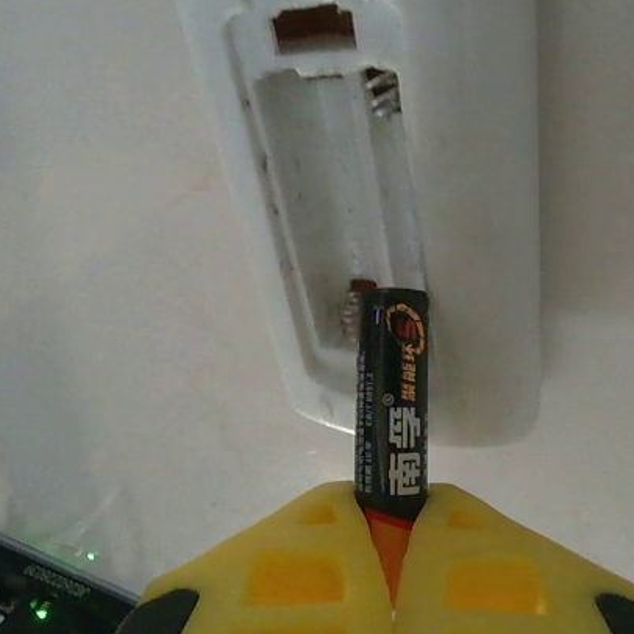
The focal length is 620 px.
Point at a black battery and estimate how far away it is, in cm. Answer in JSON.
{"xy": [392, 364], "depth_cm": 8.3}
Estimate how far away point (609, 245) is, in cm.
9.5
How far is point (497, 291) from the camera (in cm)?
8.7
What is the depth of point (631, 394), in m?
0.109
